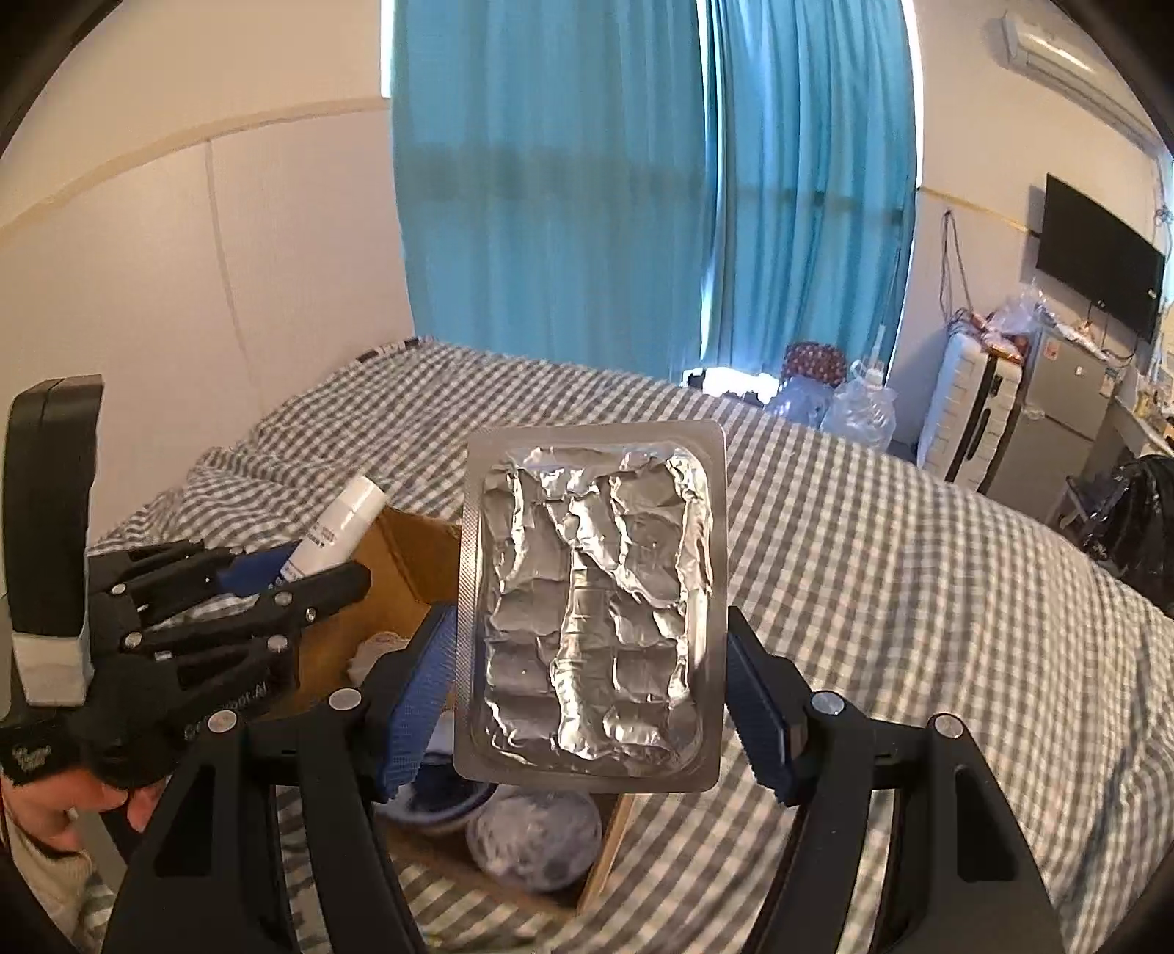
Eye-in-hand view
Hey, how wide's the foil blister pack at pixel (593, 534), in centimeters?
Around 6.4 centimeters
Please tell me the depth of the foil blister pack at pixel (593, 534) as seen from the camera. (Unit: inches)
Around 4.2 inches
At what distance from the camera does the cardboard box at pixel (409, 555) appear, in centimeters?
Around 29.9 centimeters
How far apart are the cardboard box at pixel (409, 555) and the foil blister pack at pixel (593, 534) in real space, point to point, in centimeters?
Around 23.2 centimeters
